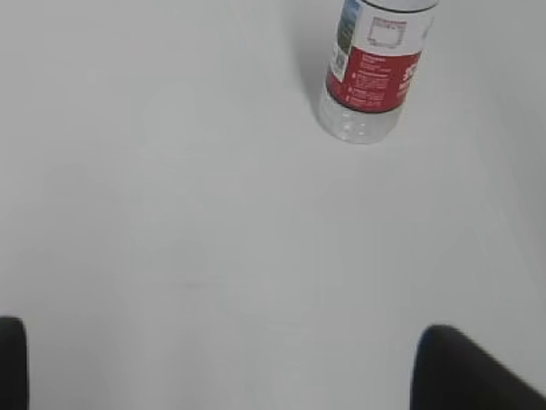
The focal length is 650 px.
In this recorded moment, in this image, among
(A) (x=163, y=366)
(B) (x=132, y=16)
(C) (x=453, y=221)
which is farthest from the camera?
(B) (x=132, y=16)

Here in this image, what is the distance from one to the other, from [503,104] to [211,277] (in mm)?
300

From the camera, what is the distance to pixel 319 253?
428 millimetres

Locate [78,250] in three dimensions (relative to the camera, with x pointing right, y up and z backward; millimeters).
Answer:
(-122, -29, -403)

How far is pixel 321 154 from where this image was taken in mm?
491

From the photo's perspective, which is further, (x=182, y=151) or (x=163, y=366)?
(x=182, y=151)

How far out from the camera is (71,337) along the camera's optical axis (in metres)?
0.36

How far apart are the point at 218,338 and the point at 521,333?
0.588 feet

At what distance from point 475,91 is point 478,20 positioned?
0.369 ft

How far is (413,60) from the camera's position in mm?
456

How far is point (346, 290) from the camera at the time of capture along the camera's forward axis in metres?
0.41

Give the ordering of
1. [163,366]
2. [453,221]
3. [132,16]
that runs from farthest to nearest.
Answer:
[132,16]
[453,221]
[163,366]

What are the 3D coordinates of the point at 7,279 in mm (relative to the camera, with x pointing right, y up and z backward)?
(-158, -45, -383)

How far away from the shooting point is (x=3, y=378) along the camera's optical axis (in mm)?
99

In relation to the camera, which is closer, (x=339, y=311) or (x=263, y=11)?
(x=339, y=311)

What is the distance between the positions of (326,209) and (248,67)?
16.4 cm

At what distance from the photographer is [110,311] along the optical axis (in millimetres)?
378

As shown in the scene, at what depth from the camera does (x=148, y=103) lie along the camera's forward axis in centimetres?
50.4

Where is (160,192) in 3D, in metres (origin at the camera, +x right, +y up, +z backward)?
(-0.077, 0.008, -0.444)

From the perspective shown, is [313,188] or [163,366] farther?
[313,188]

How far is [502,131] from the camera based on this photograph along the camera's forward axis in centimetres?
53.2

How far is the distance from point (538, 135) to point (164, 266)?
0.32 meters
